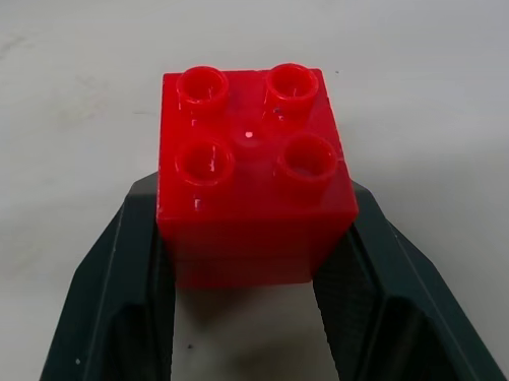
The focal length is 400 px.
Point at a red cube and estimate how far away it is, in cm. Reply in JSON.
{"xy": [258, 203], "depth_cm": 6.4}
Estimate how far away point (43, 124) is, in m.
0.13
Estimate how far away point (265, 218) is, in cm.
6.3
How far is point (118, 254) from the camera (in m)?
0.06
